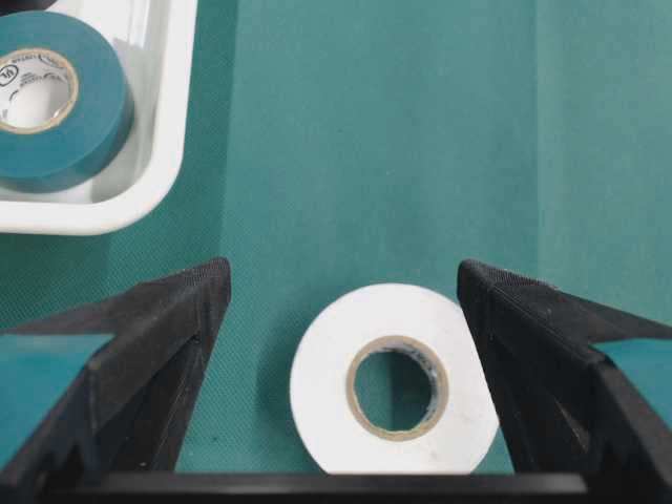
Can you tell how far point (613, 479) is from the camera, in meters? Around 0.08 meters.
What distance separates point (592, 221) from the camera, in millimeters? Around 280 millimeters.
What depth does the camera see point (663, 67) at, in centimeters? That's 30 centimeters.
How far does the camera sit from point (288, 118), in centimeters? Approximately 29 centimeters.
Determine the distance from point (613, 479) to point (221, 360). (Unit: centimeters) Around 19 centimeters.
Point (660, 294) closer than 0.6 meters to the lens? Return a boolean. True
